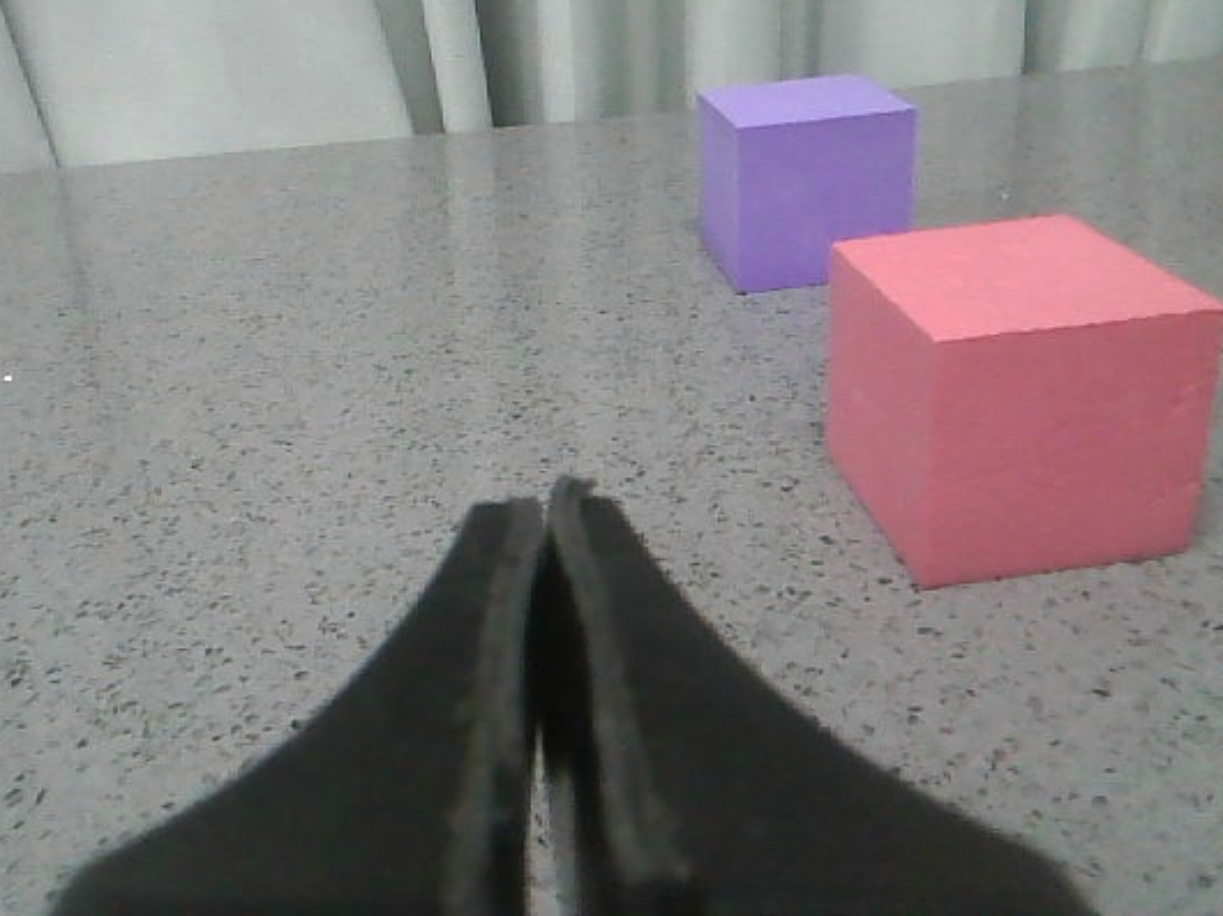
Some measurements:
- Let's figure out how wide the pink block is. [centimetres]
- Around 8.6 cm, I'd say.
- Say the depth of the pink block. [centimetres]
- The pink block sits about 22.5 cm away.
